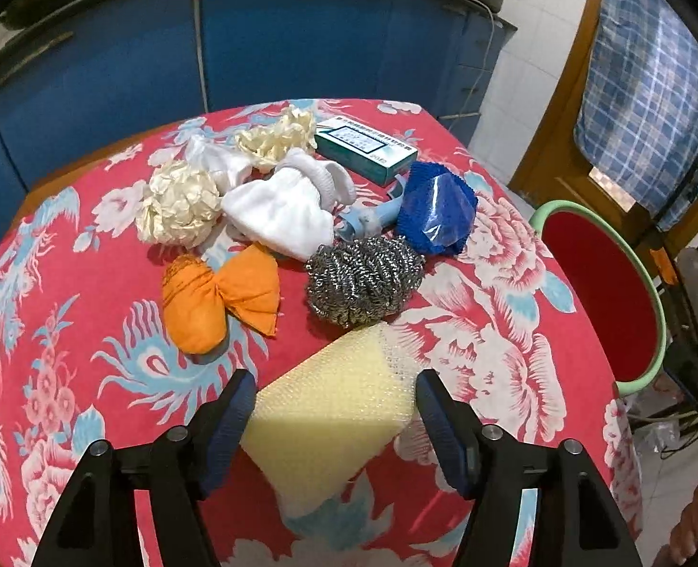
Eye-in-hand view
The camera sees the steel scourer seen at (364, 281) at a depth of 0.13 m.
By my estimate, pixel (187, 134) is 0.26 m from the camera.
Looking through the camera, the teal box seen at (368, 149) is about 0.22 m away.
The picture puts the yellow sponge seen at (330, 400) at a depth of 0.11 m.
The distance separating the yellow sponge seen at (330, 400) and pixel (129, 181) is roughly 0.26 m.
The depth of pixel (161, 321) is 0.14 m.
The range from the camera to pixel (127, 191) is 0.20 m.
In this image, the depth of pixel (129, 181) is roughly 0.21 m.
